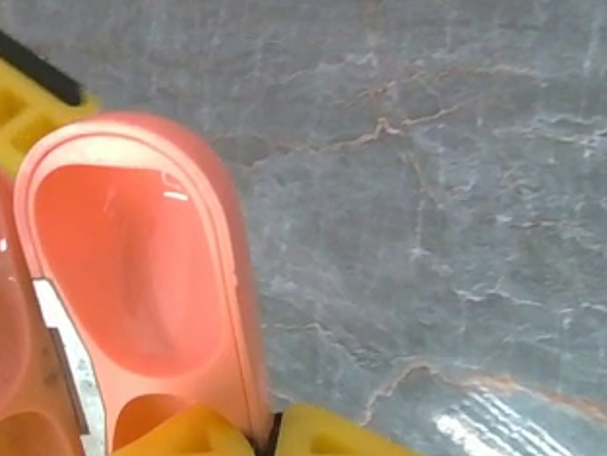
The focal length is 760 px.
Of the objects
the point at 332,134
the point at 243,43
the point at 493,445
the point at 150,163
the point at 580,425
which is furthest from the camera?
the point at 243,43

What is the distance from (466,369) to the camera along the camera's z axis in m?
0.278

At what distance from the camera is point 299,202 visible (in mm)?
341

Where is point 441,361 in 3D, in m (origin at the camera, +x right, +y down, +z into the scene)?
(0.050, 0.048, 0.286)

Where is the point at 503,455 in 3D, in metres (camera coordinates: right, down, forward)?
(0.068, 0.076, 0.267)

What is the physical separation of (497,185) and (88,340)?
0.697 ft

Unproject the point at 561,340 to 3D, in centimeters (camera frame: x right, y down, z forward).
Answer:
(8.3, 3.6, 25.3)

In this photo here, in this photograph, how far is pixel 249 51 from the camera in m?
0.368

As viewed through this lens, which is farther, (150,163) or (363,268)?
(363,268)

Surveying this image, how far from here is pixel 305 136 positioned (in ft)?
1.110

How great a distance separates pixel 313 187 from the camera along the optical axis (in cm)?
33.5

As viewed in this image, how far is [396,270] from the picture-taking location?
0.301 m

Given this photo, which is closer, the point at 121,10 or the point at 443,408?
the point at 443,408

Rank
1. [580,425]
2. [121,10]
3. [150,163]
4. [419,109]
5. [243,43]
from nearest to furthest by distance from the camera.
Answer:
[150,163] < [580,425] < [419,109] < [243,43] < [121,10]

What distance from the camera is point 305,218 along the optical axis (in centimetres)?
33.7

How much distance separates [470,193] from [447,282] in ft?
0.112

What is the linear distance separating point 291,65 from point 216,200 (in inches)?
11.22

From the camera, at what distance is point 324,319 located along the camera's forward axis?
1.077 ft

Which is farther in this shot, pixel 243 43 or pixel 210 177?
pixel 243 43

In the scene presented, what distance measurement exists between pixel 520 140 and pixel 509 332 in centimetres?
6.6

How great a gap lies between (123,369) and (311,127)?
10.33 inches

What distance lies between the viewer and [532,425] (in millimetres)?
260
